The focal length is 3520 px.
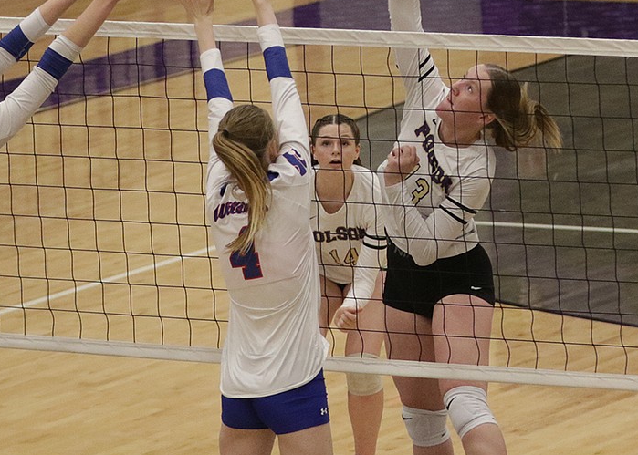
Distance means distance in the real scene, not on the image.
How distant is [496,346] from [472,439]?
549 centimetres

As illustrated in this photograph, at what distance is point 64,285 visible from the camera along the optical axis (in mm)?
18132

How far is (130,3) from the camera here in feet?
112

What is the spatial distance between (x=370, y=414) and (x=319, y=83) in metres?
13.8

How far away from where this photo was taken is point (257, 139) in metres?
9.36

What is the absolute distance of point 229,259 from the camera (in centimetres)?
939

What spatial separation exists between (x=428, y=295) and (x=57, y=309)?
6.38m

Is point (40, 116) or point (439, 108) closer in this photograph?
point (439, 108)

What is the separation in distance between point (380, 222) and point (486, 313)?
1.30 metres

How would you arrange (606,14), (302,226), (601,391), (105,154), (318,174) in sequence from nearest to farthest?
1. (302,226)
2. (318,174)
3. (601,391)
4. (105,154)
5. (606,14)

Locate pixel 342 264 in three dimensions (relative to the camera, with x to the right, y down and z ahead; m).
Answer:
(0.08, 0.13, 12.41)

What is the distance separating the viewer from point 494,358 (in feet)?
51.3

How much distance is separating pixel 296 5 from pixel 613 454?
19789 millimetres

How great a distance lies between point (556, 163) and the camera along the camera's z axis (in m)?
22.3

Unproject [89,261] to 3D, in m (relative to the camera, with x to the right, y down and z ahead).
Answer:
(-1.22, 0.18, 18.80)

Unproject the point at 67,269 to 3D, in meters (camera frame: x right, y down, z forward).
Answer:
(-1.33, 0.22, 18.58)

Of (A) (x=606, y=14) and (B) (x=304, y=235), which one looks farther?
(A) (x=606, y=14)

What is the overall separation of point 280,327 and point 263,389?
19 cm

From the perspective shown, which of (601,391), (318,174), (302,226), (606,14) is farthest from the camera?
(606,14)

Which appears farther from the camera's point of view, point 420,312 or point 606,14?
point 606,14

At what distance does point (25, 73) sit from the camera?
2686cm

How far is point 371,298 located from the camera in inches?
446

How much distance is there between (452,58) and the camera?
2664 centimetres
